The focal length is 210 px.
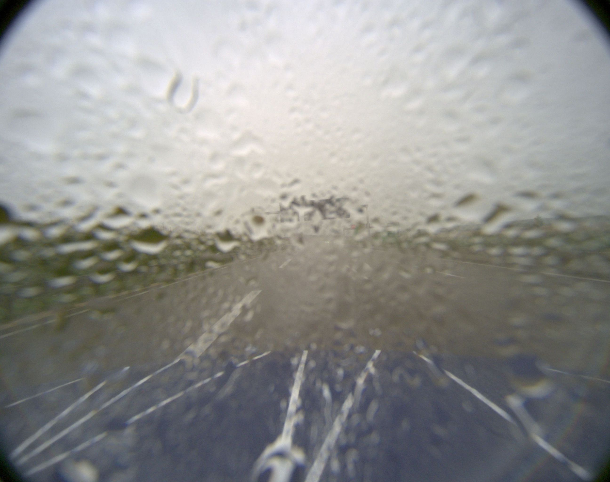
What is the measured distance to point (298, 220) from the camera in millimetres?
43207

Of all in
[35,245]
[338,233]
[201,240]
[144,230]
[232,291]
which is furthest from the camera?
[201,240]

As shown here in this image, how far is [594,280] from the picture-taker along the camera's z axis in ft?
25.4

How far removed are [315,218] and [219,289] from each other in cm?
3639

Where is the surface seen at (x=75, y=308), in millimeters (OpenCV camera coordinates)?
(-6644, 1878, 6162)

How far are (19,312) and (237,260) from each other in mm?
13932

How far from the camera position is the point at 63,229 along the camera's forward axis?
1216 cm

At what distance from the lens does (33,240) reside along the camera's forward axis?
993 centimetres

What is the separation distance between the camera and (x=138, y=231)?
56.9 feet

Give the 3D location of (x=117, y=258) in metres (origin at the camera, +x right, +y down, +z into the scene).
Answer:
(-10.97, 0.86, 12.48)

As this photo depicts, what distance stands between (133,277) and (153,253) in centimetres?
893

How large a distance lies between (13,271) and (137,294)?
4887 mm

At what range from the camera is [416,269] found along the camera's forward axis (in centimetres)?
1104

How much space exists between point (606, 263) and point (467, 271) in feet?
13.1

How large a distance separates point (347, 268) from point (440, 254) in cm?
985

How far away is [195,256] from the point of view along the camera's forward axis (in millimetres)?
18744

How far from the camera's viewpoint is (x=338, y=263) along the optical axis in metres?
14.7

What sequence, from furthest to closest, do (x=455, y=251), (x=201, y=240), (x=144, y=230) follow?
(x=201, y=240), (x=144, y=230), (x=455, y=251)

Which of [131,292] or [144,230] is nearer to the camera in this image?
[131,292]

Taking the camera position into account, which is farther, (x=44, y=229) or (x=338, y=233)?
(x=44, y=229)

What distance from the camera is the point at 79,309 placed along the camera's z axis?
6.03m

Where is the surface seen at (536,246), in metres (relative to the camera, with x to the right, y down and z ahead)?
(11.30, 0.15, 10.49)
